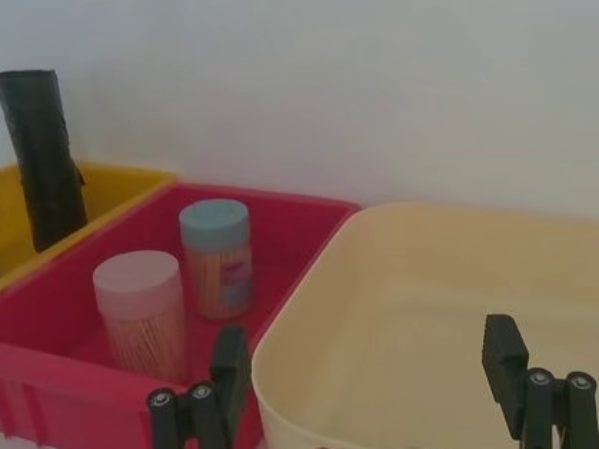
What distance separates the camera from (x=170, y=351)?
34.8cm

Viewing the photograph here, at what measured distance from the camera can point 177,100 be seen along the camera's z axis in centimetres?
50.0

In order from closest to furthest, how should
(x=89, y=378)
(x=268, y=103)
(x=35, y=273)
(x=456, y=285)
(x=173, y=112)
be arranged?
(x=89, y=378) → (x=35, y=273) → (x=456, y=285) → (x=268, y=103) → (x=173, y=112)

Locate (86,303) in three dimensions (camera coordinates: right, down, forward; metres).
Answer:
(-0.149, 0.056, 0.409)

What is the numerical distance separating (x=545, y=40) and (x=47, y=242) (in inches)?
16.91

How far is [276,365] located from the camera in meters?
0.30

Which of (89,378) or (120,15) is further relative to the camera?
(120,15)

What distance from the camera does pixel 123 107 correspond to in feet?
1.72

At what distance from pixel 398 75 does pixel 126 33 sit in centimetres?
24.1

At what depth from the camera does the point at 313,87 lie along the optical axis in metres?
0.45

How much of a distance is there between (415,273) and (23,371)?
276 millimetres

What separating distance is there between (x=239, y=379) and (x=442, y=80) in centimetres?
30.9

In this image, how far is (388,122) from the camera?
1.419 ft

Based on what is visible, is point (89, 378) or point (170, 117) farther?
point (170, 117)

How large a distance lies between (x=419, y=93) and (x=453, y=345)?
0.19 meters

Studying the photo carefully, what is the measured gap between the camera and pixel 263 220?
1.574 feet

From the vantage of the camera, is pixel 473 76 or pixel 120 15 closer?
pixel 473 76

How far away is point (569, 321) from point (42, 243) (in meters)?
0.44

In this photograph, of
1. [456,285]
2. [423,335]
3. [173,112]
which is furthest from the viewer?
[173,112]

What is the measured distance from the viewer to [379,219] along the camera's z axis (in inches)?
16.81

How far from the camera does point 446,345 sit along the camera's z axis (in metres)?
0.39

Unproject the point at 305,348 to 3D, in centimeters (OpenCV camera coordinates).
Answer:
(0.4, 7.3, 33.4)

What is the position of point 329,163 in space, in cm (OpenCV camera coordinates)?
(2.6, -5.0, 46.5)
